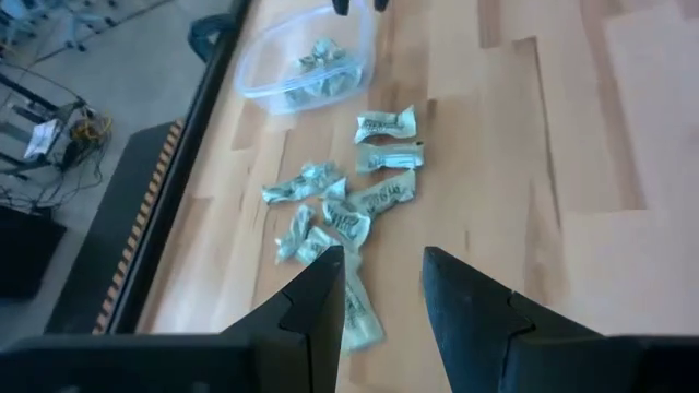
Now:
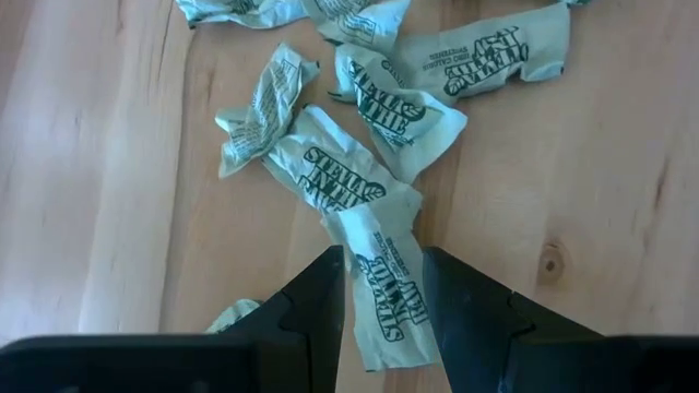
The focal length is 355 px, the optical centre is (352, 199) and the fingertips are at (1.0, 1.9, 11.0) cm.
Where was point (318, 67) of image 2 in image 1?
[315, 210]
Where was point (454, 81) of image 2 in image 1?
[370, 206]
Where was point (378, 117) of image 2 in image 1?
[338, 226]
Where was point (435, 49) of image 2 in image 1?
[363, 195]
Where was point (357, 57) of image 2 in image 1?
[329, 203]
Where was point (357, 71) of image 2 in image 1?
[329, 209]
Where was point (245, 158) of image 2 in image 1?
[286, 254]
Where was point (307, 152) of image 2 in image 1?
[312, 246]
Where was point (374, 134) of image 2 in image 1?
[339, 234]
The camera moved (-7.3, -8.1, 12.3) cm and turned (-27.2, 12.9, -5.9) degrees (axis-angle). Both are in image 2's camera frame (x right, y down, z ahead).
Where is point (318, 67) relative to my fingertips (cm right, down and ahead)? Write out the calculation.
Match in image 1: (315, 210)
Lens distortion: small
Corrected for the turn = (315, 210) rotated by (27.2, -12.9, 5.9) degrees = (229, 16)
Shift in x = 229 - 318 = -89 px
Pixels from centre = 229 - 352 = -123 px
Depth = (focal length * move right - pixels from centre * move ahead) / shift = (355 * (-7.3) - (-123) * 12.3) / (-89) = (-2591.5 - (-1512.9)) / (-89) = -1078.6 / (-89) = 12.1 cm
Right of the camera = (x - centre x) * depth / focal length = (318 - 352) * 12.1 / 355 = -1.2 cm
Down from the camera = (y - centre y) * depth / focal length = (67 - 199) * 12.1 / 355 = -4.5 cm
From the fingertips = (right, down, depth) - fingertips = (-1.2, -4.5, 12.1) - (1.0, 1.9, 11.0) = (-2.2, -6.4, 1.1) cm
Would the fingertips close on that exact spot? no
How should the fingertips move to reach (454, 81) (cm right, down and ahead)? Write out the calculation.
Match in image 1: (370, 206)
Lens distortion: small
Corrected for the turn = (370, 206) rotated by (27.2, -12.9, 5.9) degrees = (294, 21)
Shift in x = 294 - 454 = -160 px
Pixels from centre = 294 - 352 = -58 px
Depth = (focal length * move right - pixels from centre * move ahead) / shift = (355 * (-7.3) - (-58) * 12.3) / (-160) = (-2591.5 - (-713.4)) / (-160) = -1878.1 / (-160) = 11.7 cm
Right of the camera = (x - centre x) * depth / focal length = (454 - 352) * 11.7 / 355 = 3.4 cm
Down from the camera = (y - centre y) * depth / focal length = (81 - 199) * 11.7 / 355 = -3.9 cm
From the fingertips = (right, down, depth) - fingertips = (3.4, -3.9, 11.7) - (1.0, 1.9, 11.0) = (2.4, -5.8, 0.7) cm
Would the fingertips close on that exact spot? no
